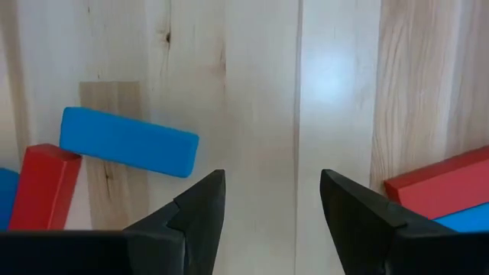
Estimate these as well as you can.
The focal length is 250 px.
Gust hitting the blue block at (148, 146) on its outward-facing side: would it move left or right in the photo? right
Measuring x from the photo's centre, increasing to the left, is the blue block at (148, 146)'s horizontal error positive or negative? positive
